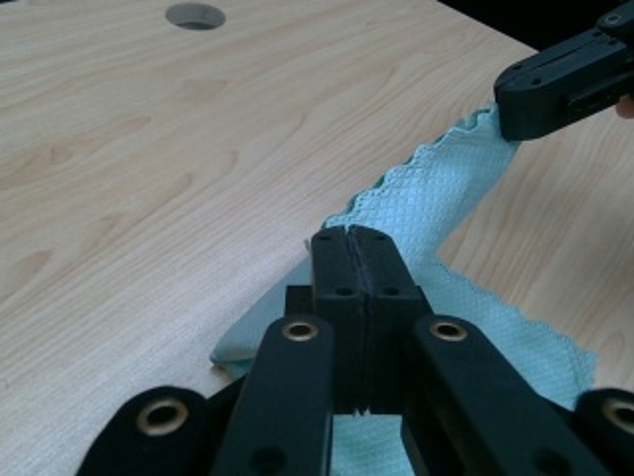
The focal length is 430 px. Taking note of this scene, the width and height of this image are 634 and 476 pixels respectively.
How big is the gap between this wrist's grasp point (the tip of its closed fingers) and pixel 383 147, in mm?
196

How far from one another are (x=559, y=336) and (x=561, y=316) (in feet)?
0.051

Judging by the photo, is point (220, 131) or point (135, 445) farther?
point (220, 131)

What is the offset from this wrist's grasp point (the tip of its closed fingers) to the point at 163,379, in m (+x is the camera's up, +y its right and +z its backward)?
(-0.050, -0.069, -0.059)

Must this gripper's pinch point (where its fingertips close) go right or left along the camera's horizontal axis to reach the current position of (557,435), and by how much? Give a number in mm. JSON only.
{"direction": "right", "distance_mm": 22}

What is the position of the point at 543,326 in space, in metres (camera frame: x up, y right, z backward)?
(-0.045, 0.114, -0.219)

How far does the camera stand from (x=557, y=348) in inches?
8.36

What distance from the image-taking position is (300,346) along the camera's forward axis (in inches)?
2.70

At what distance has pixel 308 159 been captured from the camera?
10.71 inches

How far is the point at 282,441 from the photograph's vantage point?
51 millimetres

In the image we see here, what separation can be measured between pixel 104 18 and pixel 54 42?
4.9cm

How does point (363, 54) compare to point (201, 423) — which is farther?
point (363, 54)

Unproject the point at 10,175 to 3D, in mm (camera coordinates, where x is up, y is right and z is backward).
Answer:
(33, -163, -223)

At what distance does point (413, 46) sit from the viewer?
39.4 centimetres

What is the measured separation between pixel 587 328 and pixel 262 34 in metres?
0.318

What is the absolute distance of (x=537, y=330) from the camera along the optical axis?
8.53 inches

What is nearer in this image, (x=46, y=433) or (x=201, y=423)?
(x=201, y=423)

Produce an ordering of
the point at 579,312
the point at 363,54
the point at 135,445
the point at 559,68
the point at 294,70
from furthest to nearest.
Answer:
the point at 363,54, the point at 294,70, the point at 579,312, the point at 559,68, the point at 135,445

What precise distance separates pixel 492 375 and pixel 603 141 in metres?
0.363

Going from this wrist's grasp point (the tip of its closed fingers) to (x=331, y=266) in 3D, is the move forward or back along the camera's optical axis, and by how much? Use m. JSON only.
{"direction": "back", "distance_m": 0.023}

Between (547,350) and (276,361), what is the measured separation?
191 mm

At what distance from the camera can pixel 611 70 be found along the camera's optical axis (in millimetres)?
147

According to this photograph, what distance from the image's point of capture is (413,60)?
0.378 metres

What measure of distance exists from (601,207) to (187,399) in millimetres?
316

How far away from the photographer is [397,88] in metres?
0.344

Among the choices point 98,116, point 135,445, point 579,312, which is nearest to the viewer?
point 135,445

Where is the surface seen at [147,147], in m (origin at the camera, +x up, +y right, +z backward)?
(0.054, -0.101, -0.254)
